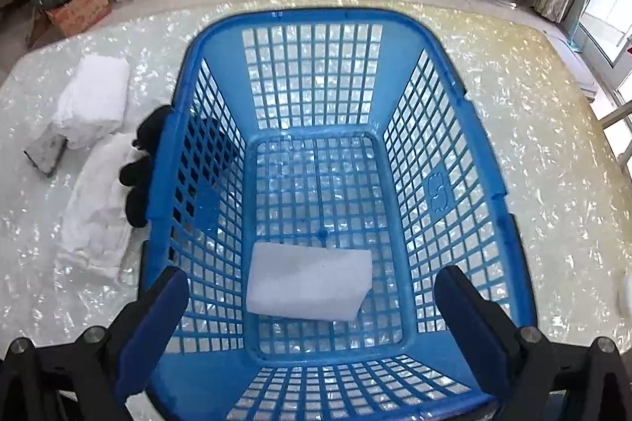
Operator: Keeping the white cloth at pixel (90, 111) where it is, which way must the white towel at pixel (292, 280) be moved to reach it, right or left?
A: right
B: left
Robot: B
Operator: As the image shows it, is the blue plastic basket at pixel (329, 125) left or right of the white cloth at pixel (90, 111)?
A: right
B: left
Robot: A
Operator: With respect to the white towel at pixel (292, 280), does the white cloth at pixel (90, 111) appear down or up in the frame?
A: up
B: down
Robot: A
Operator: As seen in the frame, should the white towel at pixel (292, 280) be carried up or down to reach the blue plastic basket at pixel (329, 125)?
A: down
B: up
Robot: B
